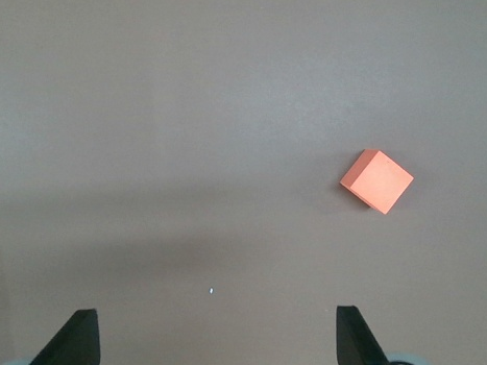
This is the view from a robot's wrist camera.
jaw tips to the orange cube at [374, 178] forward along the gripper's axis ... 357 mm
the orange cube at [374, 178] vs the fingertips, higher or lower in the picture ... higher
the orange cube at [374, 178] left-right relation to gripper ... right
